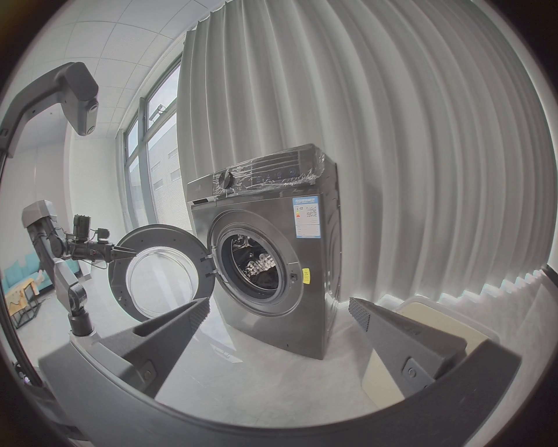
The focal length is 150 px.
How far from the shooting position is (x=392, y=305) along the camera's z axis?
0.721m

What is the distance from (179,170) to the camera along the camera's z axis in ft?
5.139

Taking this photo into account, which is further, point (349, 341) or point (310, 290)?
point (349, 341)

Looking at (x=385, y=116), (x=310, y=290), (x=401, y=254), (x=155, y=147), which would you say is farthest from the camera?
(x=155, y=147)

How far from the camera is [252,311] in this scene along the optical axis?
2.033ft

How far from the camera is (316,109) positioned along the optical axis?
691 millimetres

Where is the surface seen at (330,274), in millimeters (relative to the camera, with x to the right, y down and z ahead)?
(168, 167, 466)

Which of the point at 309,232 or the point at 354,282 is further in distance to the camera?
the point at 354,282

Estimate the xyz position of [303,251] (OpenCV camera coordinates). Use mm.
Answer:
(69, 79, 417)

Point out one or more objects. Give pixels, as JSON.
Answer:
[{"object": "basket", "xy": [430, 320]}]

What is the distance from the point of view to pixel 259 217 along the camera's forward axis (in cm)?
46.1

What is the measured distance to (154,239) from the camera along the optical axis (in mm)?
472

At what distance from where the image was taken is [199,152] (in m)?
1.032

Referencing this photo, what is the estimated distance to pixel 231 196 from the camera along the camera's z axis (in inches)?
19.08

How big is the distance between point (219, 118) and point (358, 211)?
1.100 metres

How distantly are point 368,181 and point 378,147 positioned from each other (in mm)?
174

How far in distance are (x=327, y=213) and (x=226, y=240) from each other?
0.391 meters

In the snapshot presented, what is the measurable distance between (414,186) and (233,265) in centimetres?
96.3
